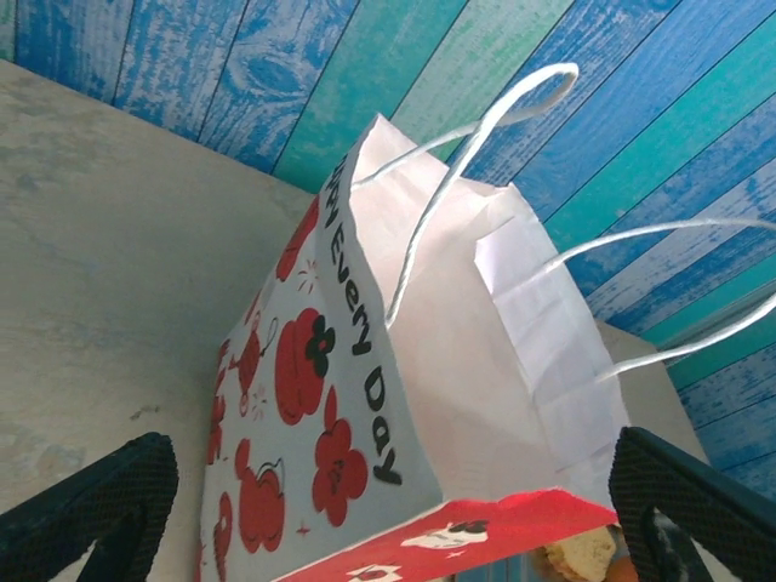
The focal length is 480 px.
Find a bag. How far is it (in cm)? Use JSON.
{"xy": [341, 415], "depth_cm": 19.3}
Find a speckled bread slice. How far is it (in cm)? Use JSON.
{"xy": [580, 558], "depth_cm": 47.3}
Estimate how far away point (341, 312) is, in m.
0.205
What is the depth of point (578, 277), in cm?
79.8
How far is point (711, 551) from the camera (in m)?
0.067
